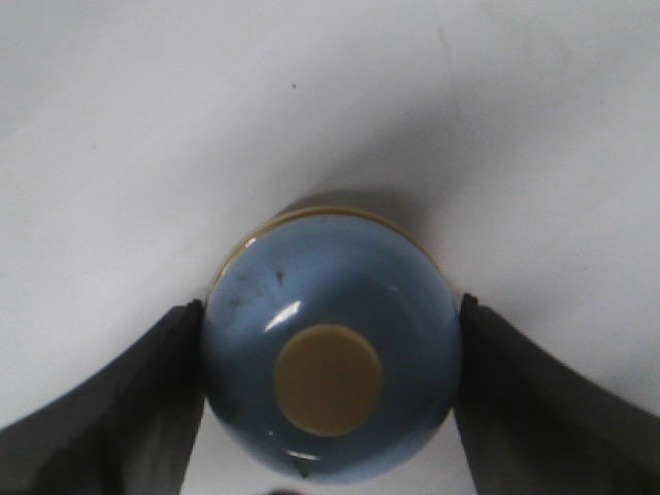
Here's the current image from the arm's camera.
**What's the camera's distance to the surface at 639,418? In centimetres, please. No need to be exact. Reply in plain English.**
The surface at 639,418 appears at a camera distance of 7 cm.

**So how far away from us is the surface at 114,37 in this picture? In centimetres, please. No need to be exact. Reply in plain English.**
The surface at 114,37 lies at roughly 15 cm from the camera.

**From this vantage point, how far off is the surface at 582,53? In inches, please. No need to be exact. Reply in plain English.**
Relative to the camera, the surface at 582,53 sits at a depth of 6 in.

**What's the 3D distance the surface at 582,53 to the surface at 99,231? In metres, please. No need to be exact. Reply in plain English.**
A straight line from the surface at 582,53 to the surface at 99,231 would be 0.15 m long.

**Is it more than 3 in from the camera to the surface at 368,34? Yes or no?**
yes

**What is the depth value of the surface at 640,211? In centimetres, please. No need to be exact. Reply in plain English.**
The camera sees the surface at 640,211 at a depth of 15 cm.

